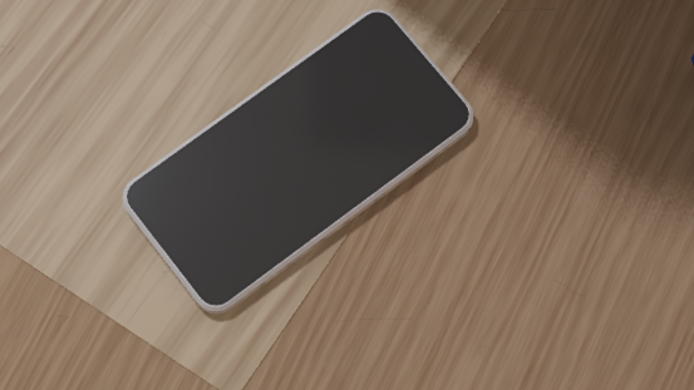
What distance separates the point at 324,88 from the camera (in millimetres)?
724

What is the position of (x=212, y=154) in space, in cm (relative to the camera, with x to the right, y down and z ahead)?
(-5.7, -1.7, 71.4)

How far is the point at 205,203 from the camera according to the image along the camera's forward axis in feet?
2.32

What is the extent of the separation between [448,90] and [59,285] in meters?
0.19

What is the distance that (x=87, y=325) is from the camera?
700 mm

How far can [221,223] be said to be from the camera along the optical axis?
2.311 ft

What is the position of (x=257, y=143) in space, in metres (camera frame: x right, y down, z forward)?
(-0.038, -0.022, 0.716)

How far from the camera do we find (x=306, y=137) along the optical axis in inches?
28.22

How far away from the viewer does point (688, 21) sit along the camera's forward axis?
0.74m

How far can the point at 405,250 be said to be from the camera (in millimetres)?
712

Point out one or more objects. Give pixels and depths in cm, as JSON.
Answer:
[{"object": "phone", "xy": [296, 161], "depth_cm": 71.3}]

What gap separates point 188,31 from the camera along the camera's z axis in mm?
740
